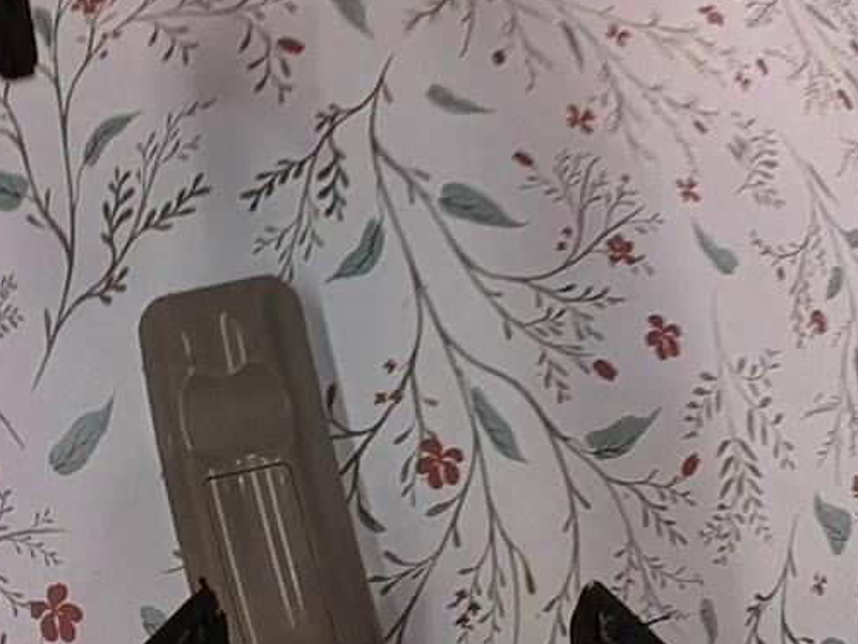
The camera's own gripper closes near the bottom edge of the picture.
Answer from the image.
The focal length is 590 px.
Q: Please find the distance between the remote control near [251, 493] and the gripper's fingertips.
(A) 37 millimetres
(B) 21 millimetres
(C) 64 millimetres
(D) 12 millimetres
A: C
